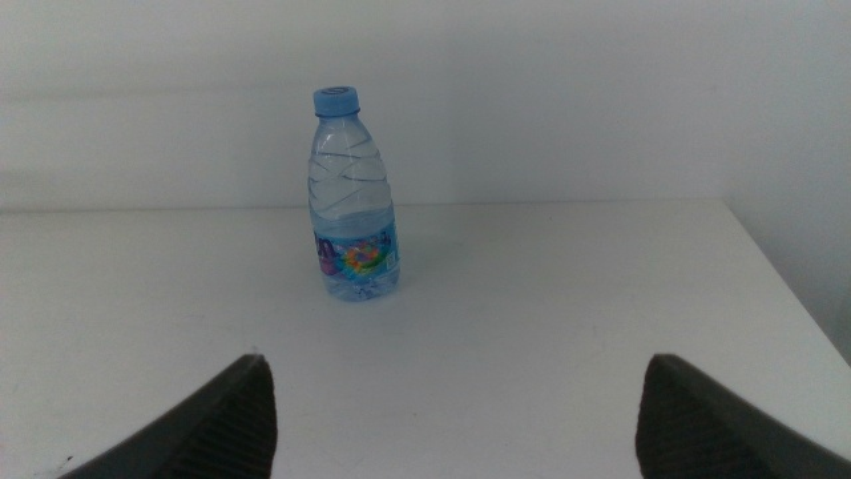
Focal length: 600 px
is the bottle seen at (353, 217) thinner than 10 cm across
Yes.

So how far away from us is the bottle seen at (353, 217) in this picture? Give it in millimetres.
I'd estimate 452 mm.

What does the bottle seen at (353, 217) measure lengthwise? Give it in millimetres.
I'd say 164 mm.

